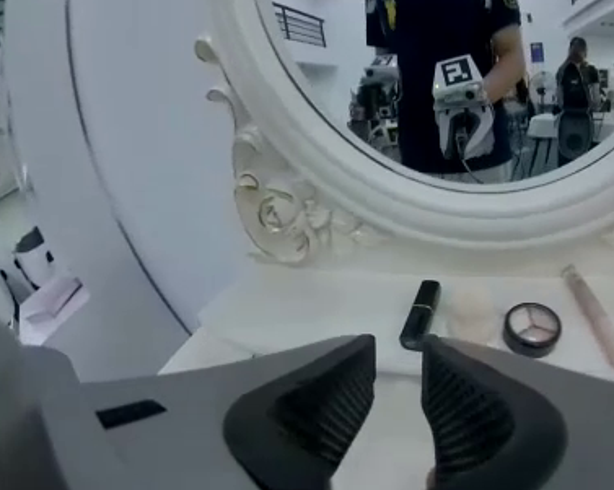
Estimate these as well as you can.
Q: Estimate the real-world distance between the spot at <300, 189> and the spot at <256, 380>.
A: 24.2cm
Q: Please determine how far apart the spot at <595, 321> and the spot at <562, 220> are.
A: 10.8cm
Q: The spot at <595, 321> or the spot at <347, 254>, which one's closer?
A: the spot at <595, 321>
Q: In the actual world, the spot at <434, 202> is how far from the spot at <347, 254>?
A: 13.9cm
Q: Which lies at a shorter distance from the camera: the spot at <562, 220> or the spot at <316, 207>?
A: the spot at <562, 220>
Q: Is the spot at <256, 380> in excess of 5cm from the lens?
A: yes
